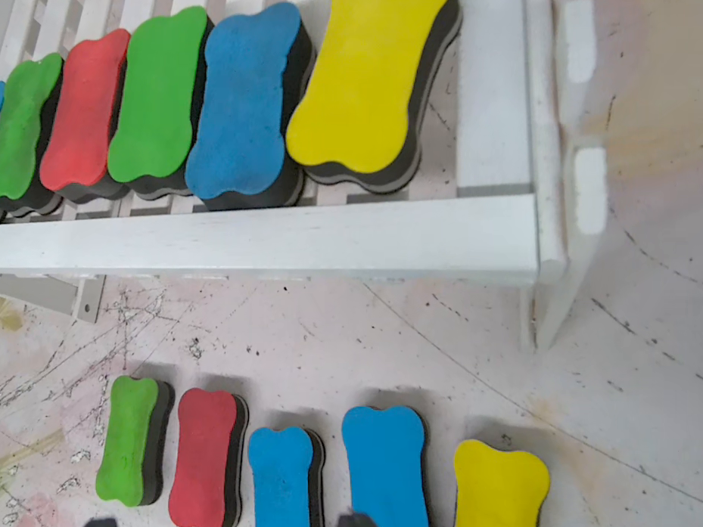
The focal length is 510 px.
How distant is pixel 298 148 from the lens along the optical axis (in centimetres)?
16.3

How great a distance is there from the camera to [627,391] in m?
0.265

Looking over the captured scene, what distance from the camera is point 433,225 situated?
0.155 meters

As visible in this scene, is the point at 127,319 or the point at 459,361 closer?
the point at 459,361

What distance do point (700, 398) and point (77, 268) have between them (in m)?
0.265

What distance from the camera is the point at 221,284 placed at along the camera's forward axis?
0.330 meters

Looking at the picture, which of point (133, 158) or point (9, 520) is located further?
point (9, 520)

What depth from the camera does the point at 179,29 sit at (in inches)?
7.55

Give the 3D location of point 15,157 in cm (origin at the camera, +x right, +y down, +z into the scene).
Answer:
(-15.0, -4.5, 19.9)

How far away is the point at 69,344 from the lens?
34.8 cm

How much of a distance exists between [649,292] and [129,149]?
24.0 centimetres

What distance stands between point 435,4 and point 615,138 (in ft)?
0.553

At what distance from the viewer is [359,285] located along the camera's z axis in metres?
0.307

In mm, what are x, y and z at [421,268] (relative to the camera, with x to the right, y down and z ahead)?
(17, 1, 153)

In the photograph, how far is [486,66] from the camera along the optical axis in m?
0.176

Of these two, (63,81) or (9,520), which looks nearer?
(63,81)

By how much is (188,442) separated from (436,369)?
0.471 feet

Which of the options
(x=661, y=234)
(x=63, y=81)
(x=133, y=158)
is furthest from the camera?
(x=661, y=234)

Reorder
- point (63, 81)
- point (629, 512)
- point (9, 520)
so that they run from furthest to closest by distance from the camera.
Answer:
point (9, 520) → point (629, 512) → point (63, 81)

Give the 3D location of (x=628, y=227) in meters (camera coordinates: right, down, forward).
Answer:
(0.125, -0.017, 0.284)

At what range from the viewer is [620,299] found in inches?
10.88

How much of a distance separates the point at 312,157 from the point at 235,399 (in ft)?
0.574

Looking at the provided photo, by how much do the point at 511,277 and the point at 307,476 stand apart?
16.3cm
